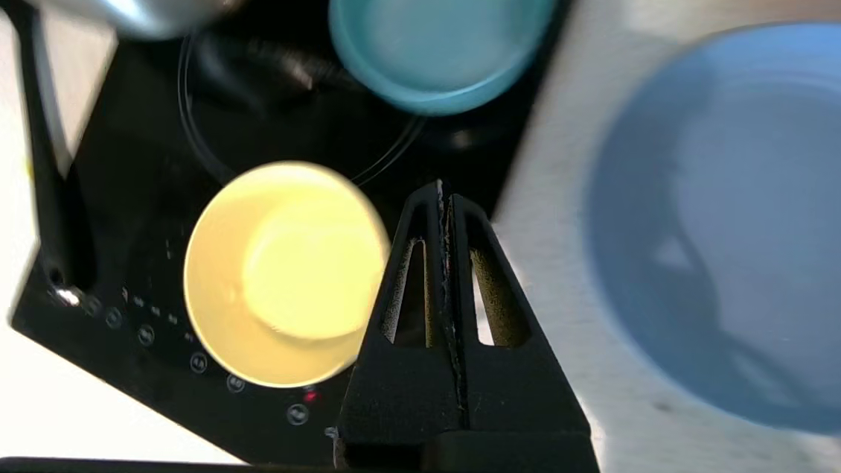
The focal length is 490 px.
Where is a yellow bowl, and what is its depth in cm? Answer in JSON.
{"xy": [287, 272], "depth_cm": 30.1}
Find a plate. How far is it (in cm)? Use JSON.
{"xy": [734, 224], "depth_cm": 26.0}
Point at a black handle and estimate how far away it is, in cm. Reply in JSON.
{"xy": [52, 178], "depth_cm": 34.0}
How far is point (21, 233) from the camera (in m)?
0.356
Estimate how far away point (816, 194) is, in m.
0.254
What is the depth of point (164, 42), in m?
0.342
